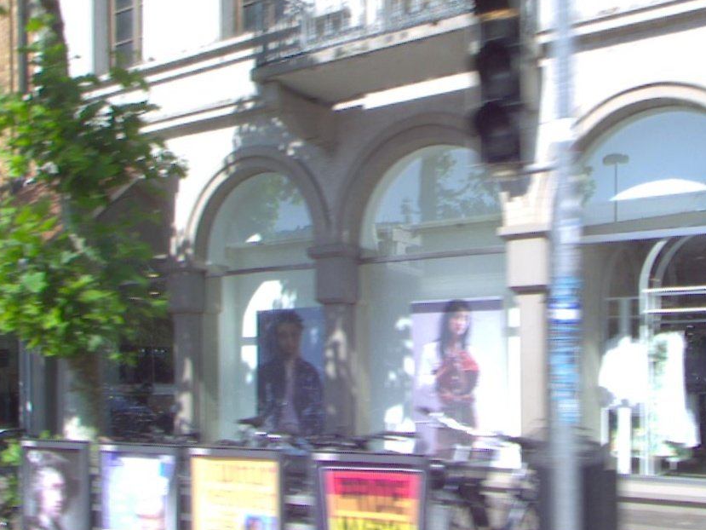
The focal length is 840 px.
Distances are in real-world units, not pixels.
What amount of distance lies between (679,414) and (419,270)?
3574 millimetres

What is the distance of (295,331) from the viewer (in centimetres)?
1106

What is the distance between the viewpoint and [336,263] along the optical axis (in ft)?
32.1

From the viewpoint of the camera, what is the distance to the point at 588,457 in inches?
158

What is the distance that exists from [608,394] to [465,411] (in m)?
1.68

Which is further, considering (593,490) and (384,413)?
(384,413)

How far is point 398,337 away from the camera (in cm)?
1043

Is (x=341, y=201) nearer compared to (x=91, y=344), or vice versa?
(x=91, y=344)

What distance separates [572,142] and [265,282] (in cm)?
837

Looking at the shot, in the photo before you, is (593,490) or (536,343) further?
(536,343)

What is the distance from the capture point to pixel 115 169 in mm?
7526

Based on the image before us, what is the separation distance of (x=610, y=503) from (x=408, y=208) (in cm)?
638

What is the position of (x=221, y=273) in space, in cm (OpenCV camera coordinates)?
(-175, 13, 1153)

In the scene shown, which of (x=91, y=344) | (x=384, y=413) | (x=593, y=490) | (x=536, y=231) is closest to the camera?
(x=593, y=490)

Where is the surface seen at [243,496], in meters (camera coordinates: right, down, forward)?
(-0.57, 1.17, 4.37)

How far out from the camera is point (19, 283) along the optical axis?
7231mm

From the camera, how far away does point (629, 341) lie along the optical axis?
30.9ft

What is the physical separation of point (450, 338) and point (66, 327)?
4395mm

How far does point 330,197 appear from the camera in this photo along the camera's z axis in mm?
10016

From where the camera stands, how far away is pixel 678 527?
23.4 ft

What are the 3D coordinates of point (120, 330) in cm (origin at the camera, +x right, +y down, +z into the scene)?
(-191, 53, 709)

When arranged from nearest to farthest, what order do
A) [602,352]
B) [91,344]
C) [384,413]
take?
1. [91,344]
2. [602,352]
3. [384,413]

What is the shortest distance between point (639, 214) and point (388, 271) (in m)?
3.16
